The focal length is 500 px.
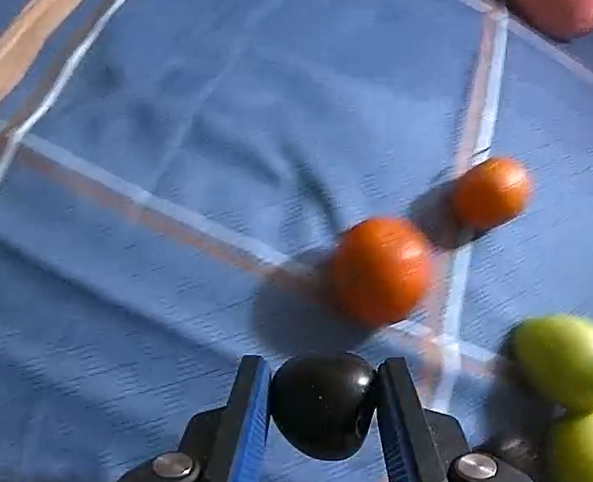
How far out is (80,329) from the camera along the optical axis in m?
0.17

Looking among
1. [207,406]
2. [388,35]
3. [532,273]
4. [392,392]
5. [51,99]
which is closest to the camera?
[392,392]

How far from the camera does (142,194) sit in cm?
19.2

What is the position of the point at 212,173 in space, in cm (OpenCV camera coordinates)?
(-3.5, -2.8, 20.4)

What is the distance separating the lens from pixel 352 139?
0.23 metres

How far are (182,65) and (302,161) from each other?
72 mm

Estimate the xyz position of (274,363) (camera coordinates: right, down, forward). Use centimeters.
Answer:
(-0.8, 4.6, 18.3)

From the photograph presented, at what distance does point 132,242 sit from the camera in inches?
7.27

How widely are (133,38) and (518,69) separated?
22.7 centimetres

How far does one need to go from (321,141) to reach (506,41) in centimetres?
16.5

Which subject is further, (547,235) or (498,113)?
(498,113)

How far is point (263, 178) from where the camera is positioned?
8.22 inches

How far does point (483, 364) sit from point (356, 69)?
0.513ft

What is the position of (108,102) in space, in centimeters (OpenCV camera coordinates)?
(-8.2, -6.0, 20.2)

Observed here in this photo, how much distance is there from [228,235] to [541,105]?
0.21 m

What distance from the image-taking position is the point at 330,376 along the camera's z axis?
119 millimetres

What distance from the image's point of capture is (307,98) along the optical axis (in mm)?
230

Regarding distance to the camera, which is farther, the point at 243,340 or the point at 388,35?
the point at 388,35

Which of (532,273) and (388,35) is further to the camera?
(388,35)

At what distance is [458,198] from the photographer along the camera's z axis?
219mm

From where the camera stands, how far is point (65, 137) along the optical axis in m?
0.19

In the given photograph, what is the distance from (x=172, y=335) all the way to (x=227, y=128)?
92 mm

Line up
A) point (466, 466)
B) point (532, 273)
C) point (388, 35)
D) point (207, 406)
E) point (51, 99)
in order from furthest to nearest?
point (388, 35) → point (532, 273) → point (51, 99) → point (207, 406) → point (466, 466)
